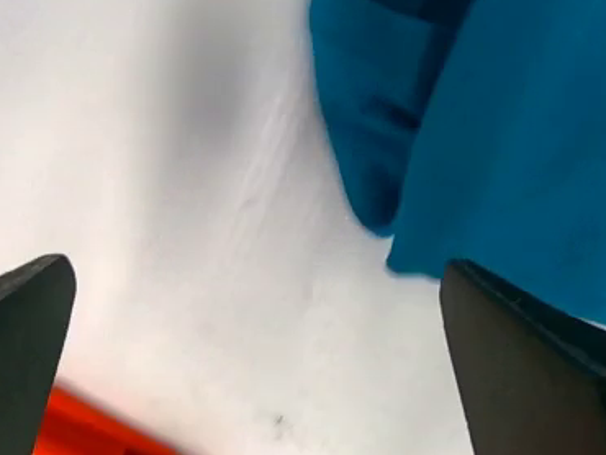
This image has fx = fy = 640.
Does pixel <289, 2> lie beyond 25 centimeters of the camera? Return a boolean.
false
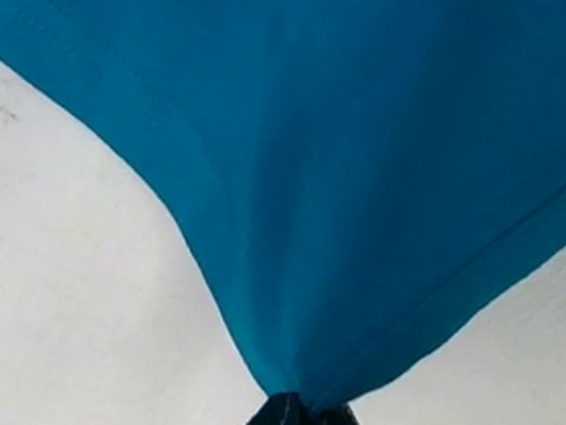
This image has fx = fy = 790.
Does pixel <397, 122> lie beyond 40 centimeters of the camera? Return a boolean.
false
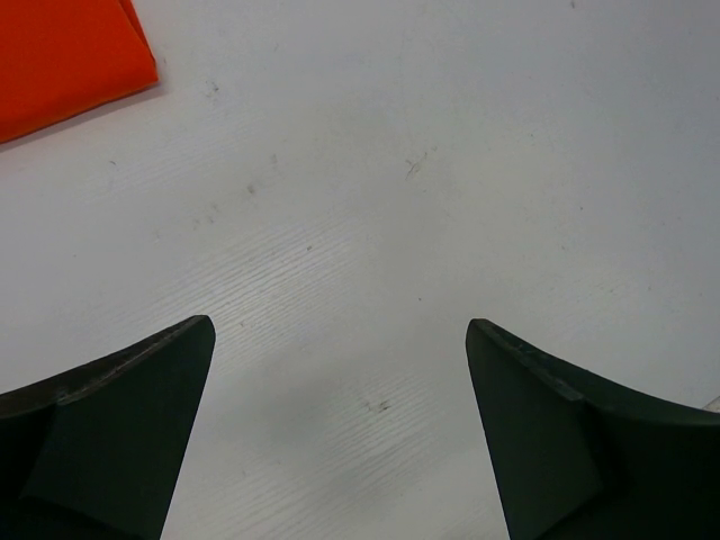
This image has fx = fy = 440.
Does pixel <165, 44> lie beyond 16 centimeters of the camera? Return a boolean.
true
